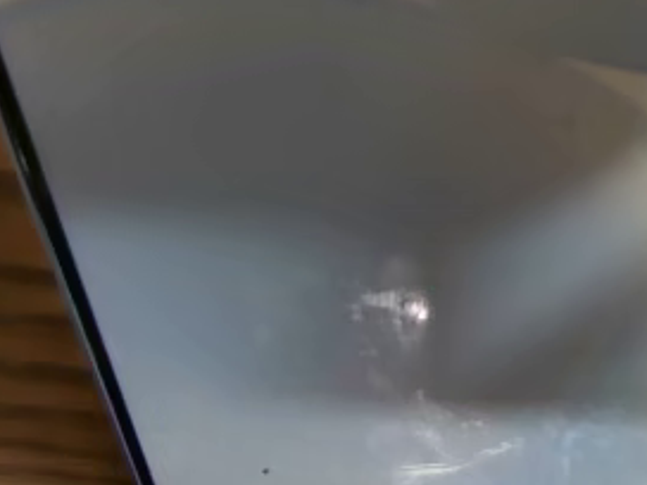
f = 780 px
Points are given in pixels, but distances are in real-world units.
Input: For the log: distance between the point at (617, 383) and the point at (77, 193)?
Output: 50 millimetres
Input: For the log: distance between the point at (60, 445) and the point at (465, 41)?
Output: 65 millimetres
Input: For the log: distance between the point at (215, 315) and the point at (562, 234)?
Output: 32 millimetres
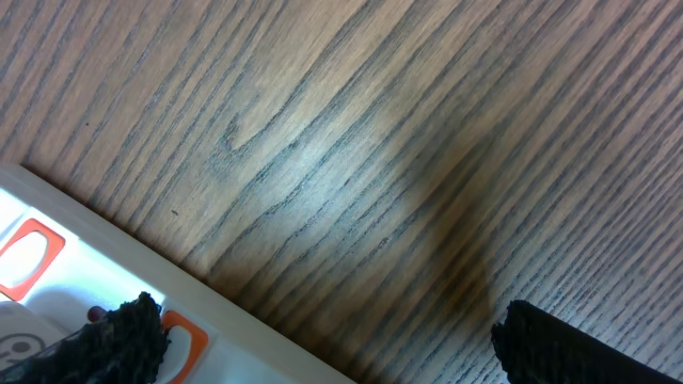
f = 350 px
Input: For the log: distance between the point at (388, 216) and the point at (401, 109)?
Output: 35 millimetres
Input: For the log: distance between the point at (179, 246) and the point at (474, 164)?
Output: 104 millimetres
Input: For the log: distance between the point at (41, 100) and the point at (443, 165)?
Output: 150 millimetres
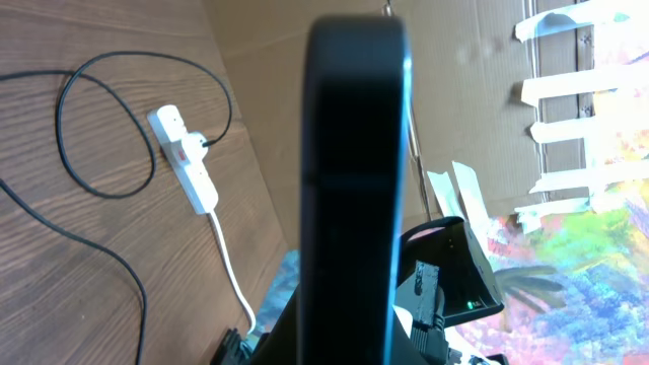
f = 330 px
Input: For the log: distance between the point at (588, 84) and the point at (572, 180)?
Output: 246 millimetres
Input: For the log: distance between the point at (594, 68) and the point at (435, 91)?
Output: 358 millimetres
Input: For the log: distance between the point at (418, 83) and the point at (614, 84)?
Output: 448 millimetres
